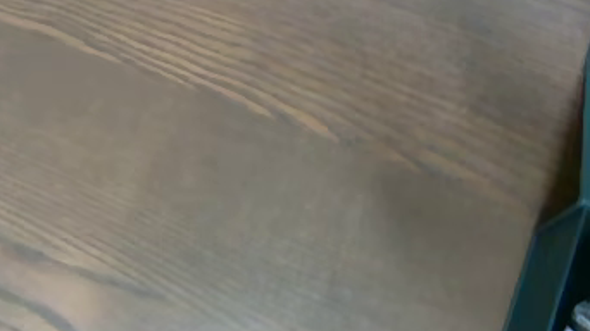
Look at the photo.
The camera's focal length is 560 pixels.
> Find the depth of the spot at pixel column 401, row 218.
46.7 centimetres.
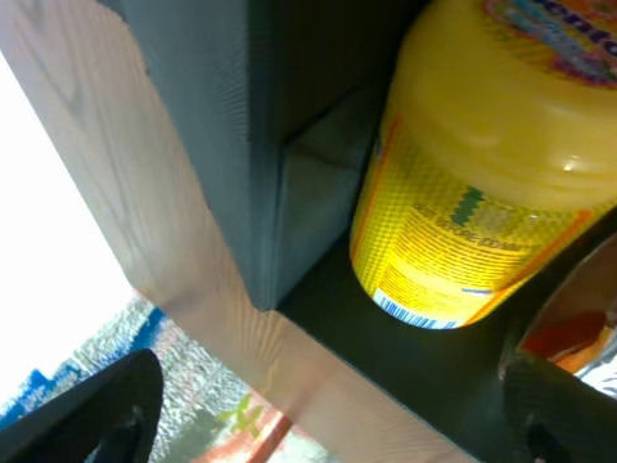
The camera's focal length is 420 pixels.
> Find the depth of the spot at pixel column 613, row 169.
6.6 centimetres.
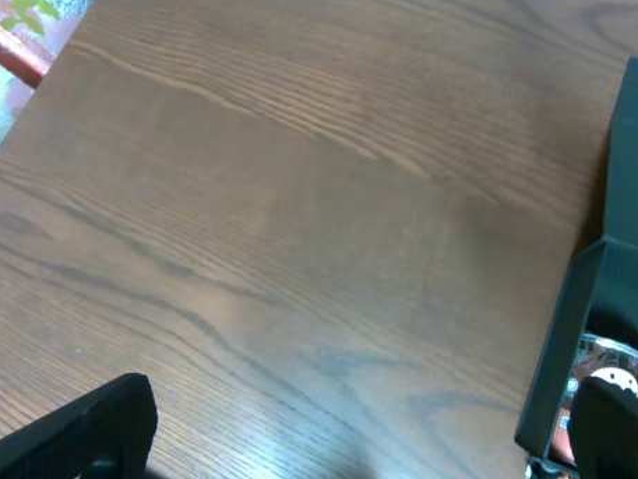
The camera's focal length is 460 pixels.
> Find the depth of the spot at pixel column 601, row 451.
7.9 centimetres.
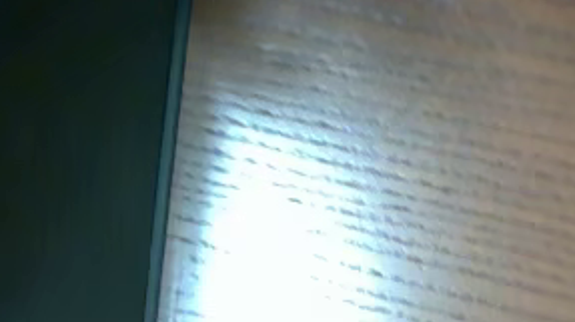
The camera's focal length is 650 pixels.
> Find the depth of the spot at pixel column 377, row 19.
13.3 centimetres.
